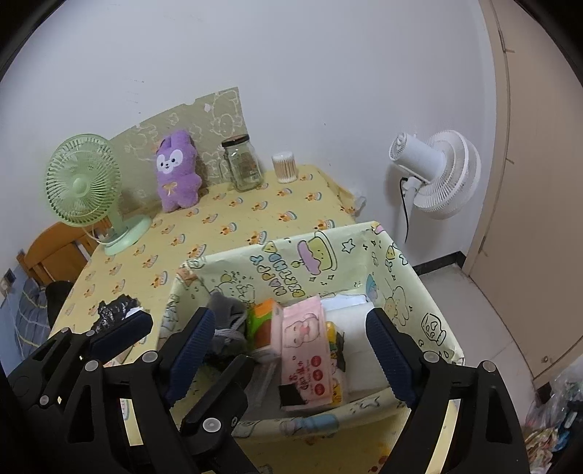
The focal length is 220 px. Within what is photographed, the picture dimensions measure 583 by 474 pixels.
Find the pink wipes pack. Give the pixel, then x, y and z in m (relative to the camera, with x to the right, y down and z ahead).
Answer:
(306, 350), at (0.013, 0.074, 0.156)

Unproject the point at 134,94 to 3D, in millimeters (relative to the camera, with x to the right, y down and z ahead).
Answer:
(-455, -458, 416)

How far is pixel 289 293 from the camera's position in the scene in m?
0.228

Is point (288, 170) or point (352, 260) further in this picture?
point (288, 170)

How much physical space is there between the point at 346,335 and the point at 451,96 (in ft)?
3.002

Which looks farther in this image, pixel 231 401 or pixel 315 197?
pixel 315 197

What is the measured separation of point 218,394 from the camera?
2.99 inches

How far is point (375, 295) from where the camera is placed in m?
0.205

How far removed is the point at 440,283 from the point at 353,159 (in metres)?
0.884

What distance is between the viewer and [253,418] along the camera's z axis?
0.483ft

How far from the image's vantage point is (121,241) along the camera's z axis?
0.467 m

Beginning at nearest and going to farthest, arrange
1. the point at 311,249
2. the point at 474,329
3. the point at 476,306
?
1. the point at 311,249
2. the point at 474,329
3. the point at 476,306

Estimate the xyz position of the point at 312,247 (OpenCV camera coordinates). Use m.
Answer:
(0.021, -0.003, 0.202)

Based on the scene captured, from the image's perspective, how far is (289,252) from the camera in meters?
0.203

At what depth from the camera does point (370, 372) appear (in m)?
0.151

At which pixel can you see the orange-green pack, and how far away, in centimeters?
(264, 321), 18.4 centimeters

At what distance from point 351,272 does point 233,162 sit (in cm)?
42.4

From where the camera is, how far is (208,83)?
0.460 meters
